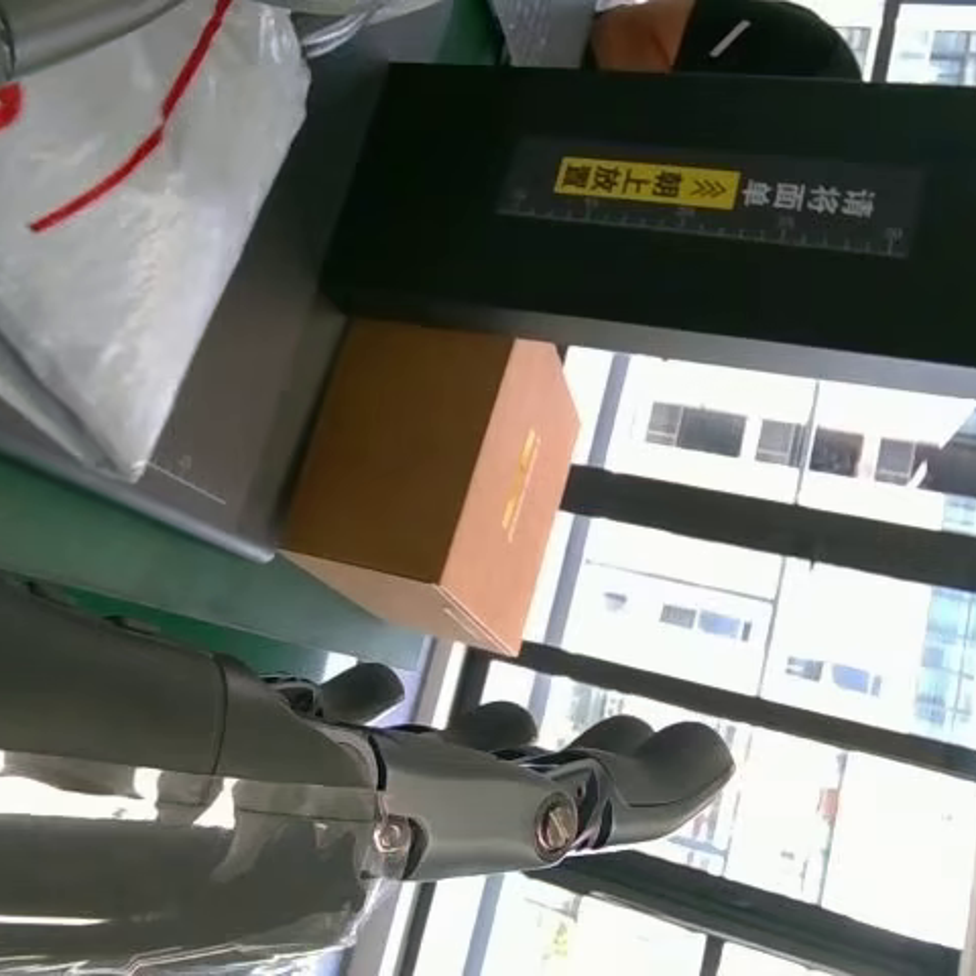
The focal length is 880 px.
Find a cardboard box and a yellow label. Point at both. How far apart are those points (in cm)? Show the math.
Cardboard box: pixel (434, 476), depth ≈ 50.2 cm
Yellow label: pixel (588, 177), depth ≈ 45.0 cm
Gap across the image ≈ 17.4 cm
Depth gap = 50.2 - 45.0 = 5.2 cm
Total distance = sqrt(gap across the image^2 + depth gap^2) = sqrt(17.4^2 + 5.2^2) = 18.2 cm
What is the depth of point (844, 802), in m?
2.13
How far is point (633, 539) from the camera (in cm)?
243.4
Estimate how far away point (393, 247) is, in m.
0.47
